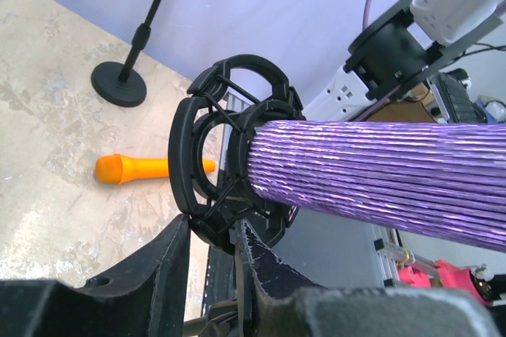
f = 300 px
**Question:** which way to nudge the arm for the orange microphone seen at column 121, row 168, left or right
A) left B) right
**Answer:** A)

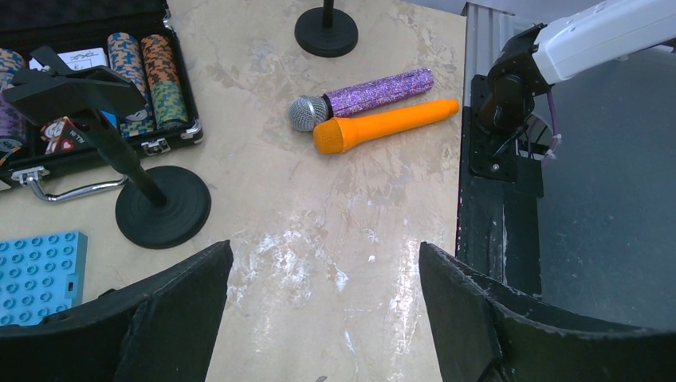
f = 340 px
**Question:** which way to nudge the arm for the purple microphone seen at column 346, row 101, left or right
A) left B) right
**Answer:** B)

